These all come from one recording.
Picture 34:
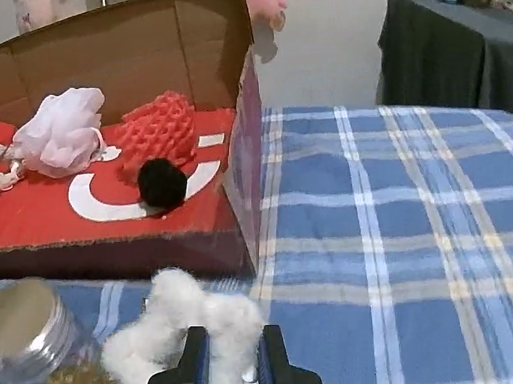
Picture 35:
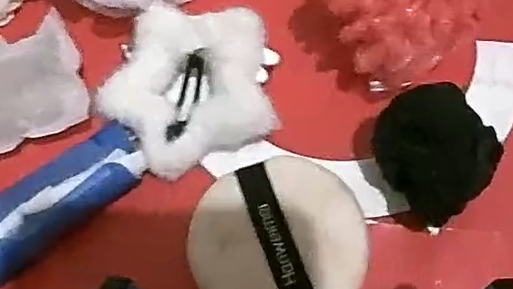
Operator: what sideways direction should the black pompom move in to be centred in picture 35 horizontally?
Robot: left
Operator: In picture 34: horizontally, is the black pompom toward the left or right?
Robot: left
